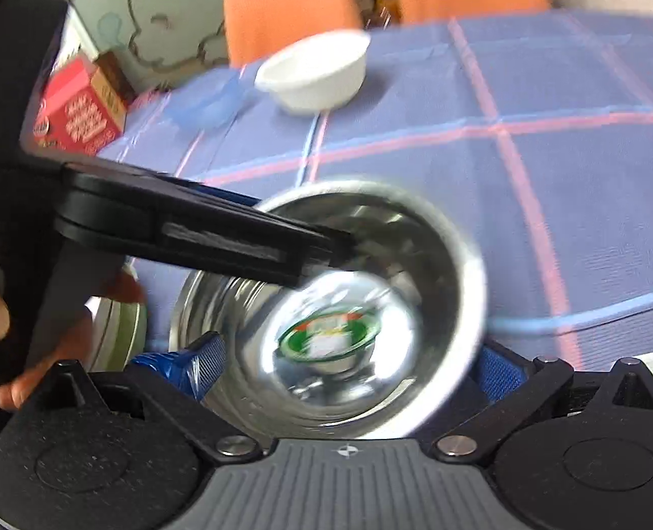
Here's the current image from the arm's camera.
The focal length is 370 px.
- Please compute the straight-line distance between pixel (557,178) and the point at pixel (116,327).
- approx 11.3 inches
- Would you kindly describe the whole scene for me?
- A black gripper with blue-covered tips is in the foreground, with a shiny metal bowl bearing a green and white sticker just beyond it. The table is covered with a blue cloth crossed by pink and light blue lines, and a white bowl, a bluish translucent bowl and a red box sit towards the back. Part of a hand shows at the left edge, and there are orange shapes that look like chair backs behind the table.
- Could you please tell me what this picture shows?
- It shows a shiny metal bowl by a black gripper, above a table with a blue checked cloth and a few other items on it.
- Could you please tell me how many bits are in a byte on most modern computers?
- Eight bits
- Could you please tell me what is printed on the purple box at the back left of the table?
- The box there is actually red, and its printing is too blurry to read reliably.
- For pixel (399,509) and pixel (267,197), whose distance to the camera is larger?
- Pixel (267,197) is the more distant one.
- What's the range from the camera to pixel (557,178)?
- Approximately 7.7 inches.
